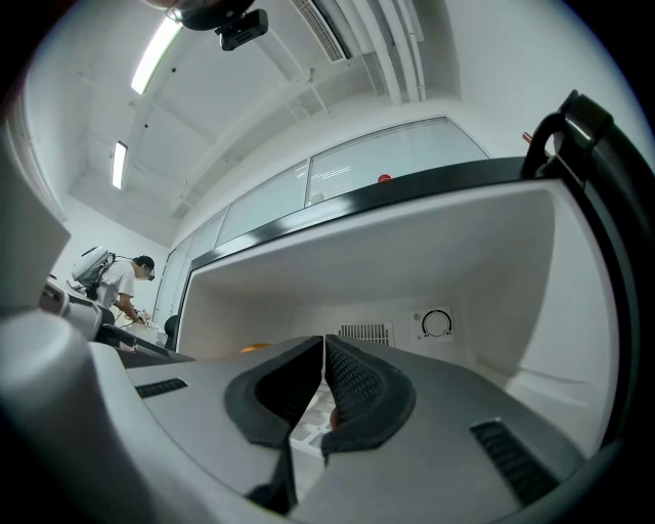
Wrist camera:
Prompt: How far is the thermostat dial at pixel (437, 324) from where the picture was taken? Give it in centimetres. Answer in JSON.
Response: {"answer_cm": 19.9}

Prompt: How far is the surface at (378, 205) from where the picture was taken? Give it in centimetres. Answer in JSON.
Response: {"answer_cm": 8.8}

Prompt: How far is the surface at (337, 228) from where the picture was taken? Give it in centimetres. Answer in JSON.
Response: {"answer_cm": 9.8}

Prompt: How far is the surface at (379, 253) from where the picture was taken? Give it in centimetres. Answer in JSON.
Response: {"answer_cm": 11.7}

